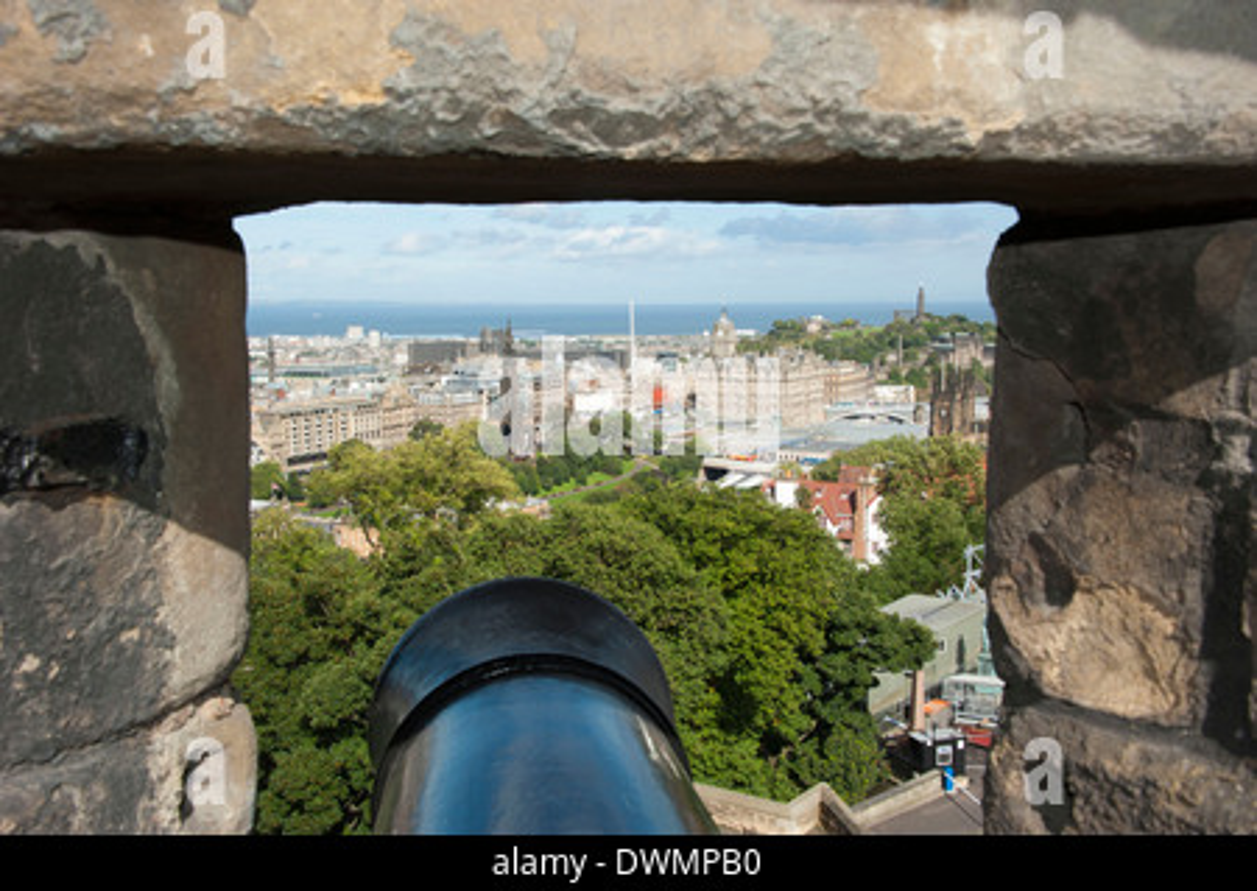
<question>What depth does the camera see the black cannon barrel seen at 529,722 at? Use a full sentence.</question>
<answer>The black cannon barrel seen at 529,722 appears at a camera distance of 1.91 metres.</answer>
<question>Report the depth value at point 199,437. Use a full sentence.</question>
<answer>From the lens, point 199,437 is about 1.92 metres away.</answer>
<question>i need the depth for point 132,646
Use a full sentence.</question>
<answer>The camera sees point 132,646 at a depth of 1.91 metres.</answer>
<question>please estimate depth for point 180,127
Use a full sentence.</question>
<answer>The camera sees point 180,127 at a depth of 1.83 metres.</answer>
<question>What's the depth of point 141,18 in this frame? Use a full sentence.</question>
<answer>Point 141,18 appears at a camera distance of 1.83 metres.</answer>
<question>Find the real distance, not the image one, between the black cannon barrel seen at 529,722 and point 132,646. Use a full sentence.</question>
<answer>The straight-line distance between the black cannon barrel seen at 529,722 and point 132,646 is 0.46 metres.</answer>
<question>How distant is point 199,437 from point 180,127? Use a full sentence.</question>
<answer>Point 180,127 and point 199,437 are 0.35 metres apart.</answer>
